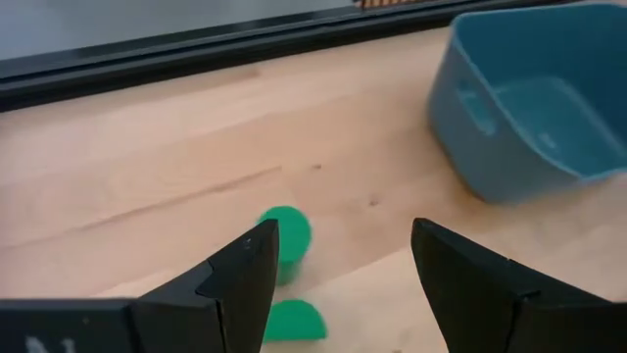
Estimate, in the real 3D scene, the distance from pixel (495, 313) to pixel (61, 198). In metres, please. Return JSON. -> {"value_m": 0.245}
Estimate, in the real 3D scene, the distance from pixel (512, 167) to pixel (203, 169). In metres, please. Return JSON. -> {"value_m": 0.211}
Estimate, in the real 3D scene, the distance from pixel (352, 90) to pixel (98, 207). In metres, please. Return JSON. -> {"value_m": 0.216}
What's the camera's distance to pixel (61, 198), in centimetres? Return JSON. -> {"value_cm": 20.3}
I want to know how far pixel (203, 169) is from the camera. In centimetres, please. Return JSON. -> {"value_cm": 23.0}
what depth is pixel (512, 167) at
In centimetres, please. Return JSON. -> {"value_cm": 20.5}
